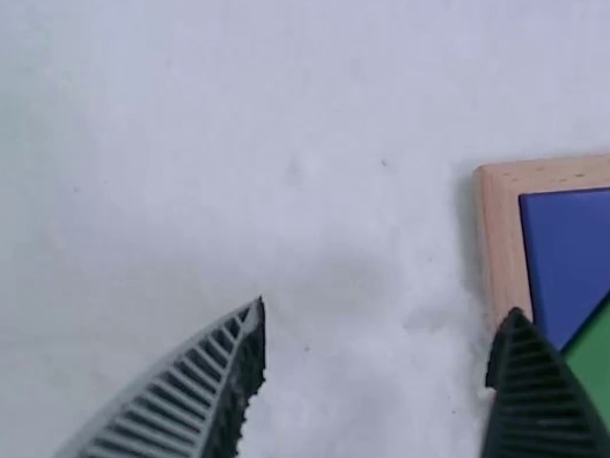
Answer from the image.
Seen from the camera, the spot at pixel [368, 59] lies at a depth of 17.0 centimeters.
The distance from the camera to the spot at pixel [560, 13] comes out to 16.5 centimeters.
The Euclidean distance from the spot at pixel [347, 124] to the spot at pixel [397, 392] measures 8.4 centimeters.
